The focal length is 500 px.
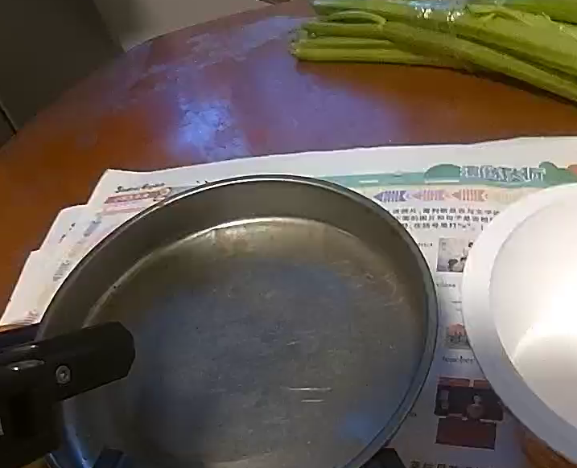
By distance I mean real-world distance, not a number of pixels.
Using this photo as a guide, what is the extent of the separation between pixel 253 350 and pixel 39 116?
54.0 cm

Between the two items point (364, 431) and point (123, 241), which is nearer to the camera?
point (364, 431)

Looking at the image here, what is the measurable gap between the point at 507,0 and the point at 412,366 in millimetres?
311

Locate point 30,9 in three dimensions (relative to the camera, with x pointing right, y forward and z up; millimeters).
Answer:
(-557, 927, 540)

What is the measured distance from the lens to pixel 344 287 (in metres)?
0.16

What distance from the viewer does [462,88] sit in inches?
13.12

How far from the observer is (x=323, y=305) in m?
0.16

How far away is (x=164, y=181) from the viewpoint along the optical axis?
326 millimetres

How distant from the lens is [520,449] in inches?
5.48

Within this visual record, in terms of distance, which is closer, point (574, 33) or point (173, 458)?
point (173, 458)

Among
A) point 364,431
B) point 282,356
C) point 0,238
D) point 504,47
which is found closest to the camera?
point 364,431

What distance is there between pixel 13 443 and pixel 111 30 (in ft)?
4.75

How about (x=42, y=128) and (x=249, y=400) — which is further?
(x=42, y=128)

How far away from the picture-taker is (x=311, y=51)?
423mm

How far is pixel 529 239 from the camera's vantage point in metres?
0.15

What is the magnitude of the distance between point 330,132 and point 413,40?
0.12 meters

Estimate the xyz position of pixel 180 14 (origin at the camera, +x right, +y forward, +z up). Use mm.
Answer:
(-285, 1275, 633)

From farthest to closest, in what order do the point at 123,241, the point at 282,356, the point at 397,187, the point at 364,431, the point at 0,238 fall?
the point at 0,238
the point at 397,187
the point at 123,241
the point at 282,356
the point at 364,431

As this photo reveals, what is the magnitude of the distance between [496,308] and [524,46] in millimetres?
240

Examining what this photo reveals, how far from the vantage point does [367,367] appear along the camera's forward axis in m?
0.14

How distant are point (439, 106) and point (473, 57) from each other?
0.05 m

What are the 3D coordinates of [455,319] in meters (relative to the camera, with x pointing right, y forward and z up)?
(0.066, 0.185, -0.032)

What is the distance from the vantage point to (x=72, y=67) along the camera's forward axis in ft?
3.54
